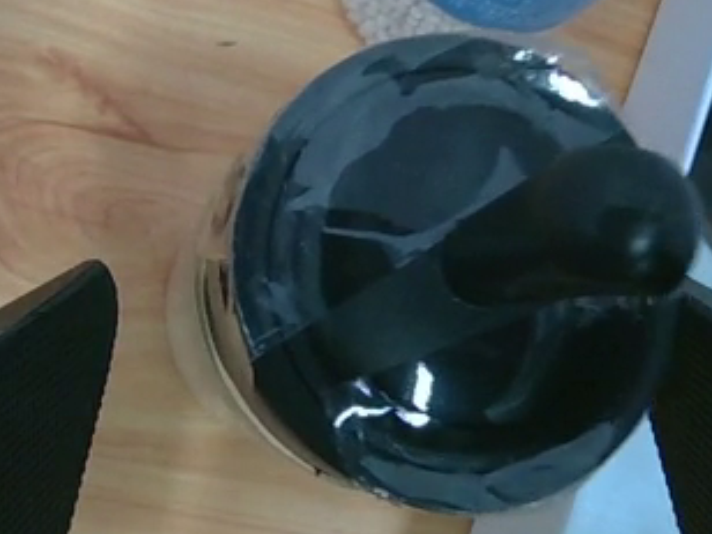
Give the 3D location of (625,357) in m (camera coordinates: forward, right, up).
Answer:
(0.114, 0.034, -0.011)

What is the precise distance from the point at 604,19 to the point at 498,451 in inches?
6.91

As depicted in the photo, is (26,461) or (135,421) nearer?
(26,461)

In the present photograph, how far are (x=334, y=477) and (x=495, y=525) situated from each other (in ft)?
0.352

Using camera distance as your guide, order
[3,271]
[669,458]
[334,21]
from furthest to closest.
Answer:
[334,21], [3,271], [669,458]

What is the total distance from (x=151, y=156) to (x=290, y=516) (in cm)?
9.0

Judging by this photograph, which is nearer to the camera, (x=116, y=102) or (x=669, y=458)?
(x=669, y=458)

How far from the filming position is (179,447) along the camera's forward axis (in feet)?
0.683

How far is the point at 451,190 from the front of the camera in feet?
0.362

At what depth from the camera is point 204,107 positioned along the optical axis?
8.55 inches

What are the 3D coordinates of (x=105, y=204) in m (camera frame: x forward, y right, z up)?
(0.209, -0.058, 0.015)

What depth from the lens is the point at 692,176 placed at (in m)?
0.231

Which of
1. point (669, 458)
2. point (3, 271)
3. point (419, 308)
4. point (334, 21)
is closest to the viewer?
point (419, 308)

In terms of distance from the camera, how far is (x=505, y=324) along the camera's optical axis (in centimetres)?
11.0

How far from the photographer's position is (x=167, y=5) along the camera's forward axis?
0.217 m

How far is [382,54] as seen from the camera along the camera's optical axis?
0.113 m

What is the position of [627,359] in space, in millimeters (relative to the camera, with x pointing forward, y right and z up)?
(114, 34, -12)

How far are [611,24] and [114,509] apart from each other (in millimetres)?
181

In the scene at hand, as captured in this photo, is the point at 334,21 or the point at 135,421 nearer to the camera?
the point at 135,421

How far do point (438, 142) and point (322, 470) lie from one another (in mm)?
43

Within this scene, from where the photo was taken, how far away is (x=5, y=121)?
205 millimetres

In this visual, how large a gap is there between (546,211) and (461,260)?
2.2 centimetres

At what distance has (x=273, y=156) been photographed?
10.8cm
